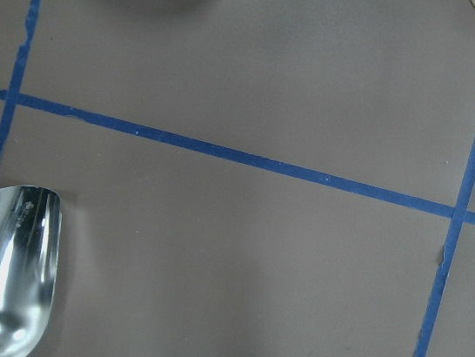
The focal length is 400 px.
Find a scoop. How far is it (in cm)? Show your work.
Location: (30, 208)
Edge pixels: (30, 186), (30, 351)
Apparent span = 351 - 186 = 165 px
Actual span ~ 13.6 cm
Distance from the camera = focal length * actual span / apparent span = 400 * 13.6 / 165 = 33.0 cm
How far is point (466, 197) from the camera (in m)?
0.349
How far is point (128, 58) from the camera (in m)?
0.347
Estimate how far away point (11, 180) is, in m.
0.351
